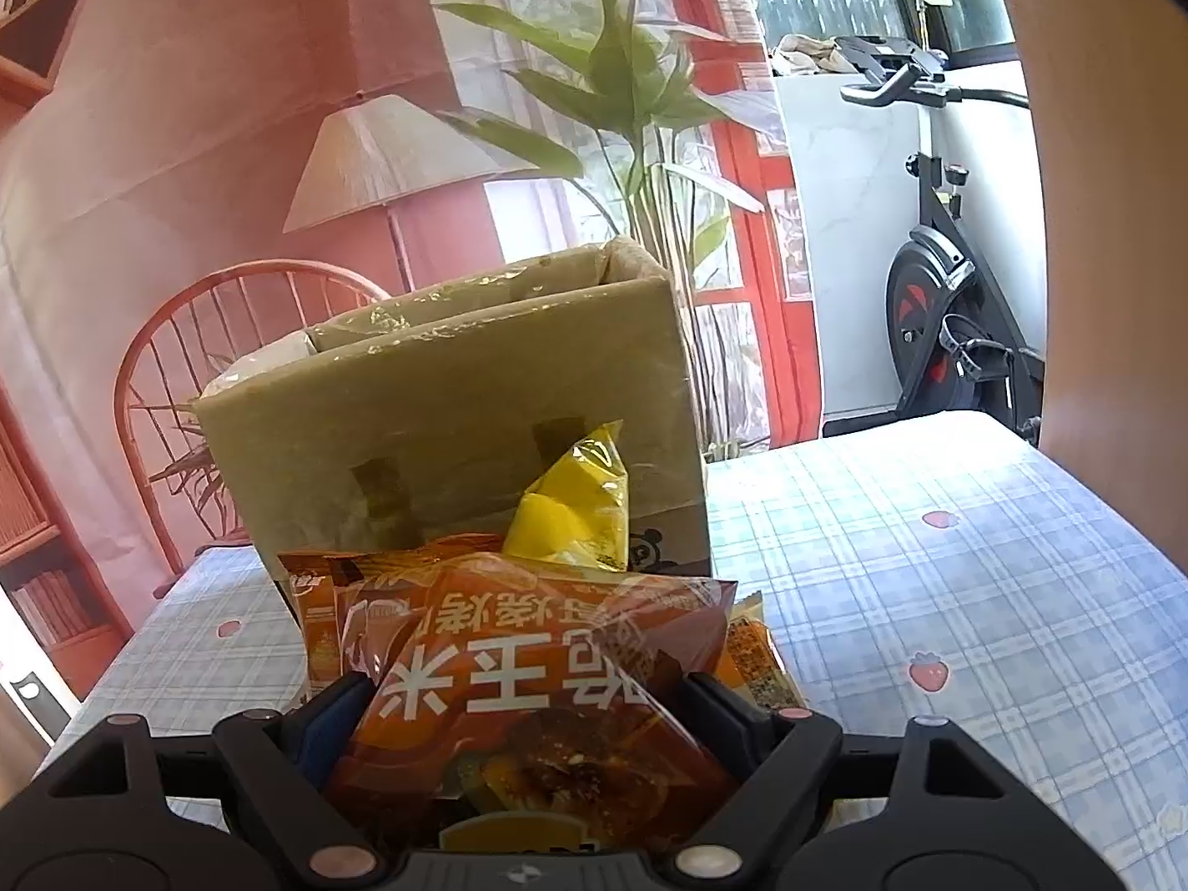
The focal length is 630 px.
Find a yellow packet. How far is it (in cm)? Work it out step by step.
Location: (569, 519)
Opposite edges: (524, 493), (627, 497)
Apparent size = √((627 − 524)² + (497 − 493)²) = 103 px
Actual size ≈ 5.0 cm
Depth = focal length × actual size ÷ apparent size = 630 × 5.0 ÷ 103 = 30.6 cm
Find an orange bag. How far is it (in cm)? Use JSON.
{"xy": [518, 726], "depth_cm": 10.5}
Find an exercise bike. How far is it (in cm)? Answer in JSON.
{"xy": [958, 345], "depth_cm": 79.8}
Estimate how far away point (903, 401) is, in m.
1.385
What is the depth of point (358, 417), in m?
0.351
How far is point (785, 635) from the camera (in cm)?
35.9
